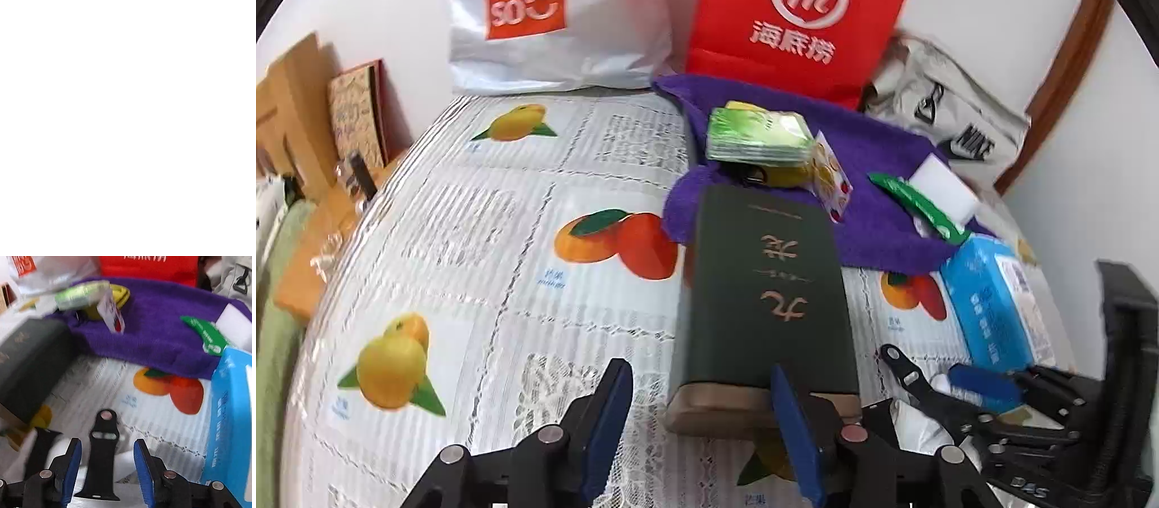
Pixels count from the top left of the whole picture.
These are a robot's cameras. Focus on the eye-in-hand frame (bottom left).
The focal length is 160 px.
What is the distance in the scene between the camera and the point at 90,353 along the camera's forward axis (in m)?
0.202

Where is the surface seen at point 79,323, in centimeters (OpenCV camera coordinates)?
(-7.4, -9.8, 25.1)

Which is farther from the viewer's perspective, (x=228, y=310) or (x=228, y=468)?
(x=228, y=310)

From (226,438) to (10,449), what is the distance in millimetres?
214

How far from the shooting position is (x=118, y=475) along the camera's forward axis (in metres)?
0.122

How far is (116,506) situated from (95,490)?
0.100 feet

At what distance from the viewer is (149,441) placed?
0.490 ft

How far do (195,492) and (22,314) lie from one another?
0.435 meters

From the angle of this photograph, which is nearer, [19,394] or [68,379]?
[19,394]

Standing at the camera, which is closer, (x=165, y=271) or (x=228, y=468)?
(x=228, y=468)

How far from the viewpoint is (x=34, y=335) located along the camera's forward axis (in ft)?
0.503

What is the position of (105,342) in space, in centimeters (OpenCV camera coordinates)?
(-2.3, -4.7, 18.6)

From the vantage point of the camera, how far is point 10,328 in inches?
11.27

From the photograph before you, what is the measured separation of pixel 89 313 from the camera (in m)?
0.235

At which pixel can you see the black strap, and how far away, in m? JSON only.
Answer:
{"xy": [103, 457], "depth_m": 0.128}

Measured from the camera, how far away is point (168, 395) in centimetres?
17.7

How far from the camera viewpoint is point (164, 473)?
0.240 ft

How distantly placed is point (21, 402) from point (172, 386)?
0.533 feet
